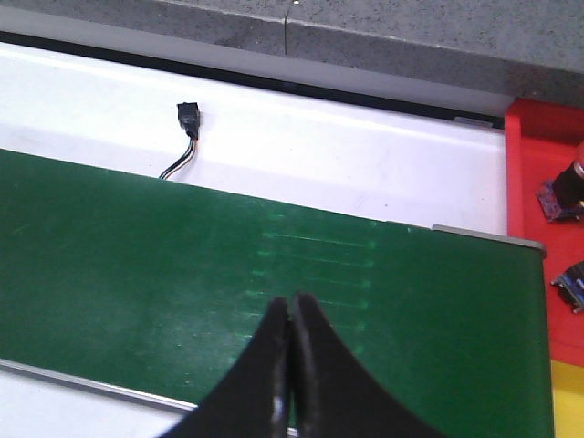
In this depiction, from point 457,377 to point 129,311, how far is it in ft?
0.690

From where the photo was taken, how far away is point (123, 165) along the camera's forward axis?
1.437 ft

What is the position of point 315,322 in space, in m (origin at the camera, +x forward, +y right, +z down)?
(0.095, 0.006, 0.024)

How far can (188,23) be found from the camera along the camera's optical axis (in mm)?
425

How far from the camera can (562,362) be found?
0.313 metres

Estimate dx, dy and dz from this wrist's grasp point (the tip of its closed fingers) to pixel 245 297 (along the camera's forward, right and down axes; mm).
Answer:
(184, -32, 27)

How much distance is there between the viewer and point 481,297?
0.300 meters

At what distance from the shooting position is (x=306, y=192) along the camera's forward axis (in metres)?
0.422

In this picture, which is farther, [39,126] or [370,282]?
[39,126]

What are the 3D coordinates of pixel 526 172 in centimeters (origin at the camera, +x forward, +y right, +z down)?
(43.2, 22.7, -3.4)

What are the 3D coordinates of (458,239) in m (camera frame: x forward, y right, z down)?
(0.321, 0.121, 0.022)

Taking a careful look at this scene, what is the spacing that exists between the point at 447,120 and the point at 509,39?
99mm

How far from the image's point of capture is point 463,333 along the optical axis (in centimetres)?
28.8

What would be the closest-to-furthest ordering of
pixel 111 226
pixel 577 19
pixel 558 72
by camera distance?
pixel 111 226
pixel 558 72
pixel 577 19

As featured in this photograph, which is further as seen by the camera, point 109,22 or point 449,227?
point 109,22

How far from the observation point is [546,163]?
438 millimetres

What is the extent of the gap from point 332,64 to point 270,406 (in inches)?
16.67

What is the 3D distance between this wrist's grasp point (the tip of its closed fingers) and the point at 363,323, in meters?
0.186

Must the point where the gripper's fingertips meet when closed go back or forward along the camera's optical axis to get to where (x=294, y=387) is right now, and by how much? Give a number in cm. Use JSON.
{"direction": "back", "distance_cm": 2.5}

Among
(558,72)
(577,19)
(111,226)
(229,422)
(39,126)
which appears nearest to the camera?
(229,422)

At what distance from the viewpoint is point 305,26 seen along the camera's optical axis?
0.403 m

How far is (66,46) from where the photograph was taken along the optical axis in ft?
1.659

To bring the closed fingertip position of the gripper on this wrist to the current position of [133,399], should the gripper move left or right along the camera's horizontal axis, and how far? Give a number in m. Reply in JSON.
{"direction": "left", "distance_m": 0.098}

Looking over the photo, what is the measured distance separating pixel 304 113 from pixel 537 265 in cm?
26.4

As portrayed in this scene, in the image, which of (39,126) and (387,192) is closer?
(387,192)

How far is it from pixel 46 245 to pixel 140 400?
0.422ft

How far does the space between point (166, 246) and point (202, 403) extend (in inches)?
10.29
